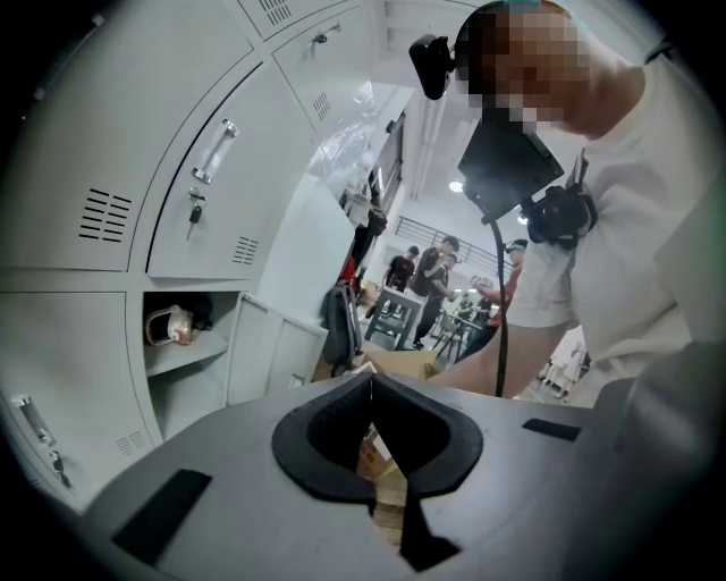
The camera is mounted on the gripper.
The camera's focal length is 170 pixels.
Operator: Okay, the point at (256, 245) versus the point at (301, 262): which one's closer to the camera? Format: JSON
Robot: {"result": "point at (256, 245)"}
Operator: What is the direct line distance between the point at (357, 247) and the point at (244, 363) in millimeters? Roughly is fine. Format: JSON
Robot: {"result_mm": 1208}
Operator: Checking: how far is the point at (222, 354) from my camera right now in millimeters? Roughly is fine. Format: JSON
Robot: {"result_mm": 452}
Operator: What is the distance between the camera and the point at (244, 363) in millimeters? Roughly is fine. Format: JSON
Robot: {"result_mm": 430}
